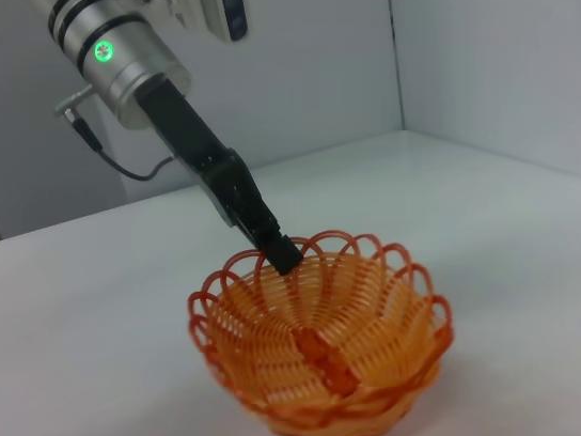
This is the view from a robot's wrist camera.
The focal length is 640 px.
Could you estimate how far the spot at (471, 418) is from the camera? 13.2 inches
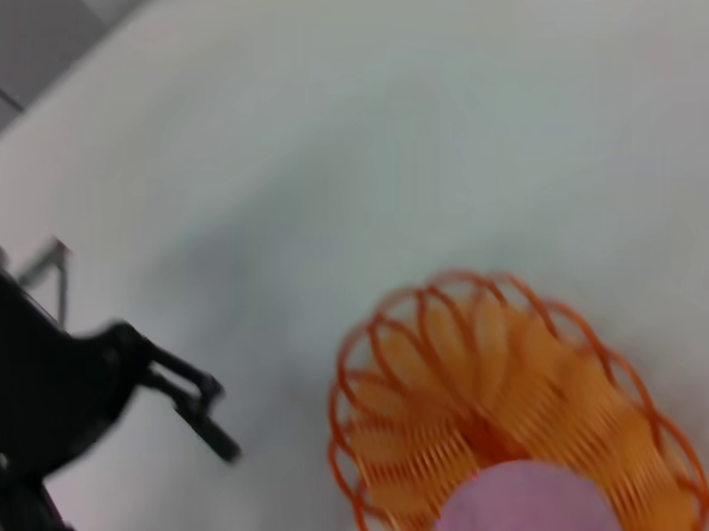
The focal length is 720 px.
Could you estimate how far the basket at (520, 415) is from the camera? 12.7 inches
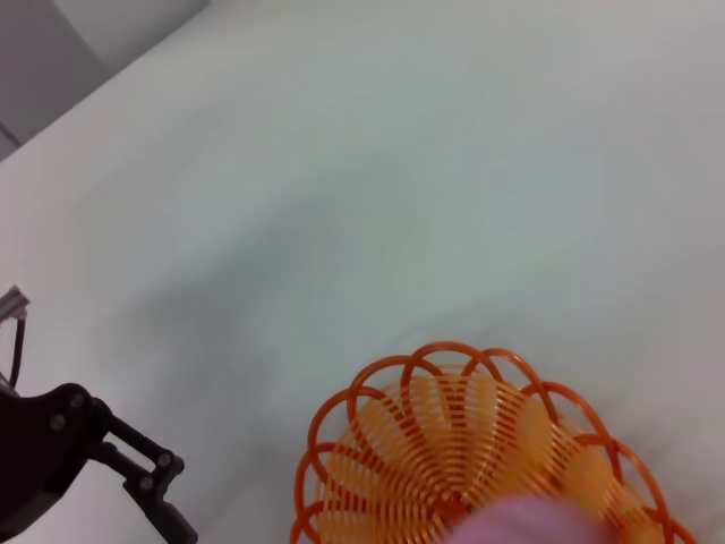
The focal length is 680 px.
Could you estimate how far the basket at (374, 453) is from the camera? 11.6 inches
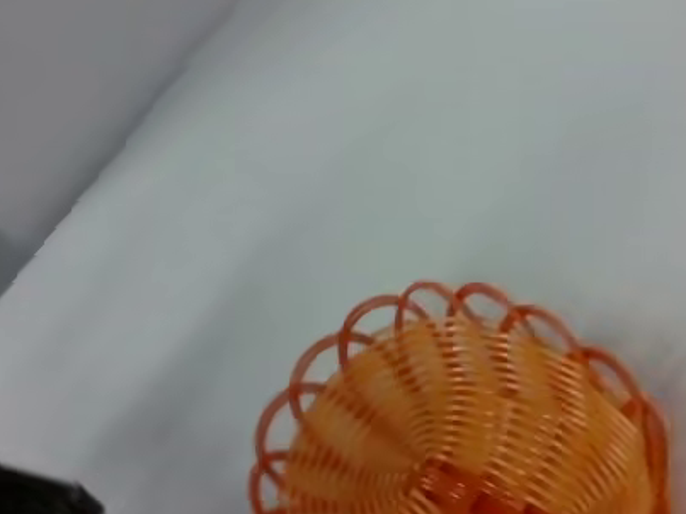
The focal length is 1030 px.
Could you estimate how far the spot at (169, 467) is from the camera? 19.9 inches
